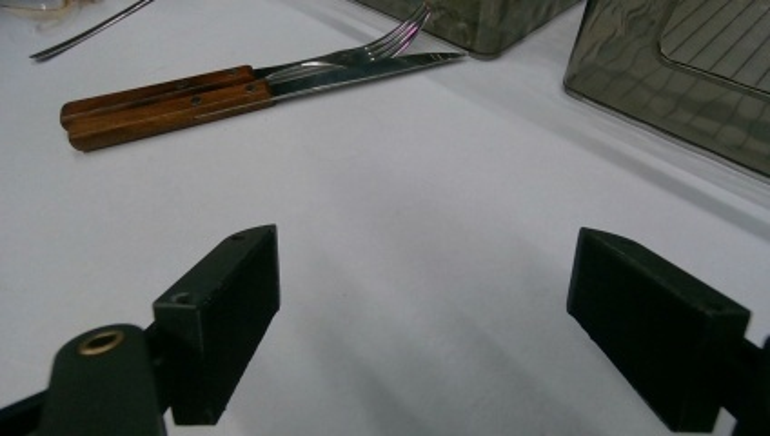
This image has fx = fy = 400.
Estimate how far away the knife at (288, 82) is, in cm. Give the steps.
Physical size ≈ 19.1 cm
Endpoints: (66, 129), (434, 52)
Size in the image = √((434 − 66)² + (129 − 52)²) = 376 px
Depth = focal length × physical size ÷ size in the image = 400 × 19.1 ÷ 376 = 20.3 cm
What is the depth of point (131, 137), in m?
0.194
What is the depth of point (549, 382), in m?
0.113
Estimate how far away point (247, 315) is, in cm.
7.8
